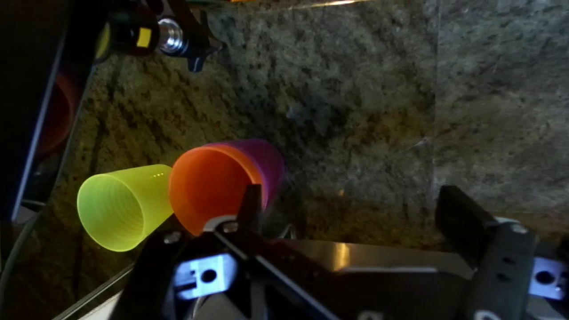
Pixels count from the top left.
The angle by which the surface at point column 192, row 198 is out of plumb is 11°.
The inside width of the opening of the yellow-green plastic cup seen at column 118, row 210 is 7.0 centimeters.
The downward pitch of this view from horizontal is 69°.
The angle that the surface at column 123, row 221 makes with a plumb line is 8°.
